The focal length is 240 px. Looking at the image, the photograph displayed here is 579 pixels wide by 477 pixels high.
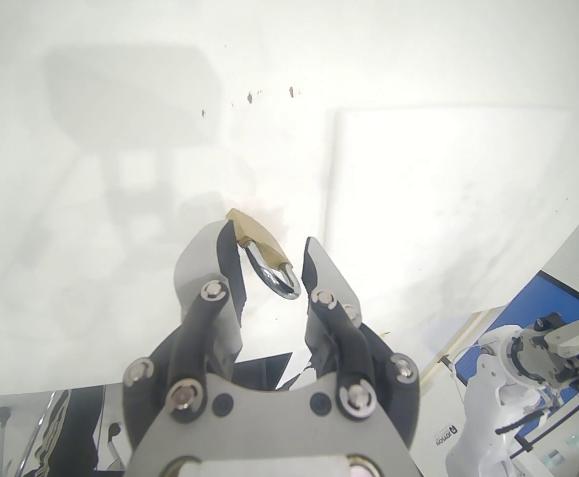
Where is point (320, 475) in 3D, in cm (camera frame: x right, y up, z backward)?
(0.7, -5.0, -4.5)

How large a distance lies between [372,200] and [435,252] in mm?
140

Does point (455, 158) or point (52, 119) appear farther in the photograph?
point (455, 158)

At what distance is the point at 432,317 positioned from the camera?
411 millimetres

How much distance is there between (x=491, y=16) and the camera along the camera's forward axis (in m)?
0.143

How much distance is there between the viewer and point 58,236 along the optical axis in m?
0.116

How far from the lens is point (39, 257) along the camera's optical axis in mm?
117

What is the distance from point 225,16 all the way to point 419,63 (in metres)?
0.118

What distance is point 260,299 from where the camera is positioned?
0.678 feet

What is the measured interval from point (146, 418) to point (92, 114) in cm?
12.1

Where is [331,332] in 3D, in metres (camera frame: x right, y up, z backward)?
(0.014, -0.032, -0.079)

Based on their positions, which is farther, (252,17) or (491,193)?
(491,193)

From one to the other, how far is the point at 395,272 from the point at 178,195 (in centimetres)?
23.4

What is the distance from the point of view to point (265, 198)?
153 millimetres

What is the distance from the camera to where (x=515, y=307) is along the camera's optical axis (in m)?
2.253

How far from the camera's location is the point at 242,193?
0.145m

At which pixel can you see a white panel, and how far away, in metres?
[445,434], 2.650 metres

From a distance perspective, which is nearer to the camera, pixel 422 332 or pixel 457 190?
pixel 457 190
